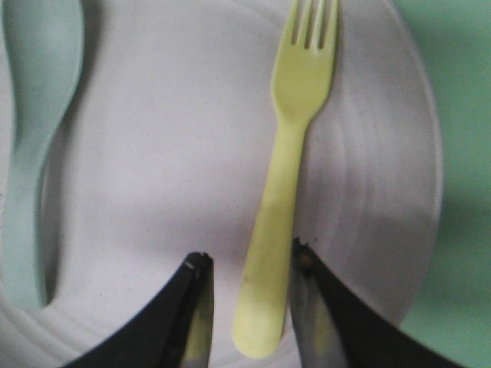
Input: Starting above the fork at <304, 65>, does the gripper need to move left in the image to reach the grey-green spoon at <43, 30>?
Output: Yes
Input: In standard image pixel coordinates, would the check x(the grey-green spoon at <43, 30>) < x(the fork at <304, 65>) pass?
Output: Yes
